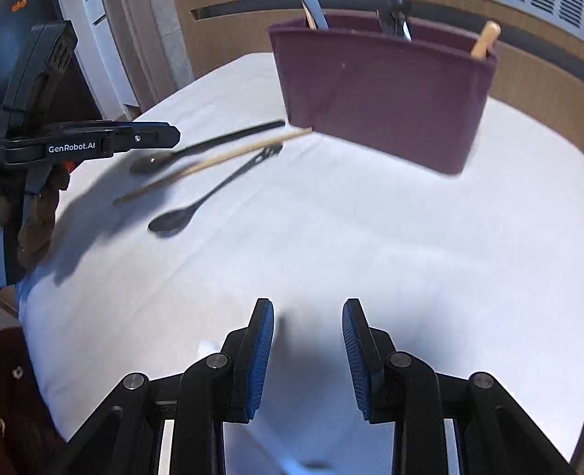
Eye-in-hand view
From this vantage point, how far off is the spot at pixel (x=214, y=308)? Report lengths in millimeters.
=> 162 mm
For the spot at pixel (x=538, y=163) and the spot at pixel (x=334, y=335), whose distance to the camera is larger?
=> The spot at pixel (x=538, y=163)
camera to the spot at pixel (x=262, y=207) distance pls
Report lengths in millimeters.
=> 206 mm
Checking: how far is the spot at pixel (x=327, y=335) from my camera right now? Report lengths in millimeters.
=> 144 mm
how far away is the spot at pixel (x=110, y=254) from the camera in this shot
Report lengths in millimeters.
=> 203 mm
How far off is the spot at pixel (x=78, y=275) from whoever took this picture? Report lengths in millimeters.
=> 195 mm
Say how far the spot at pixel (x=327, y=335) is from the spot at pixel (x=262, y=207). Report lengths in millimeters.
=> 105 mm
